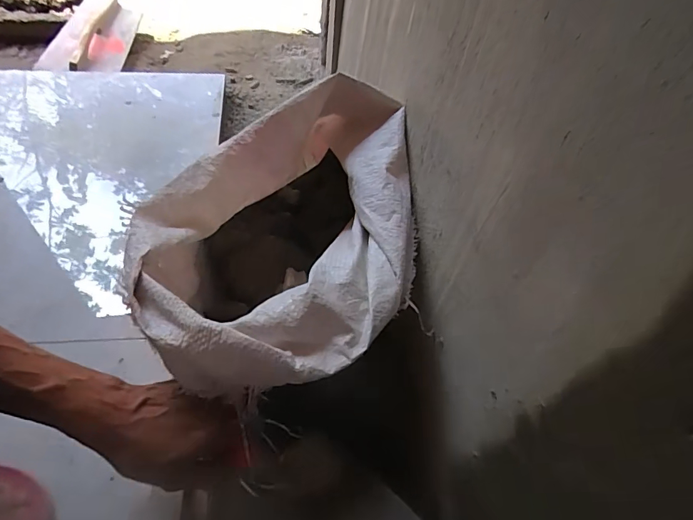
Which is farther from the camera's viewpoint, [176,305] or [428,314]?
[428,314]

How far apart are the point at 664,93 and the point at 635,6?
43 millimetres

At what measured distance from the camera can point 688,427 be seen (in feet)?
0.608

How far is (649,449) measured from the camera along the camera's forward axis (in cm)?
19.9

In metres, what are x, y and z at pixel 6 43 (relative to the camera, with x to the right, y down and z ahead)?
(-0.829, -0.529, 1.071)

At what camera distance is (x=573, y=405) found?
0.249 meters

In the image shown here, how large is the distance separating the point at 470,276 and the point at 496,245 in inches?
2.03

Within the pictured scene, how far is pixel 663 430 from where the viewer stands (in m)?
0.193

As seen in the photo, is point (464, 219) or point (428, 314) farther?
point (428, 314)

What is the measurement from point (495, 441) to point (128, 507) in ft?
1.202

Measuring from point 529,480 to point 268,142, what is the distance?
381mm

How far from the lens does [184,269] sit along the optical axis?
49.1 centimetres

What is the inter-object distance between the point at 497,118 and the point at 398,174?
187 millimetres

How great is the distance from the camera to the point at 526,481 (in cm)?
30.8

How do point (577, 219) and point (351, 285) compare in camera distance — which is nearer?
point (577, 219)

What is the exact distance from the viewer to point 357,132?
1.984 ft

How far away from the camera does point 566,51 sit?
0.809 ft

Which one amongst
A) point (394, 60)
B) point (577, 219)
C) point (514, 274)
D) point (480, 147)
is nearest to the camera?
point (577, 219)

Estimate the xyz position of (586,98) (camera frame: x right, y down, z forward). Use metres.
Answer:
(0.121, -0.082, 0.234)

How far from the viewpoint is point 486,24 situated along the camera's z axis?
0.333 metres

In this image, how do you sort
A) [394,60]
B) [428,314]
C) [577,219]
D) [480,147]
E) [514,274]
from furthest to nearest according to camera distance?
[394,60]
[428,314]
[480,147]
[514,274]
[577,219]

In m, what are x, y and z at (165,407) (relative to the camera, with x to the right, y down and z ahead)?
(-0.147, 0.119, 0.364)

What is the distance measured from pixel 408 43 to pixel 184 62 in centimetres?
83.1
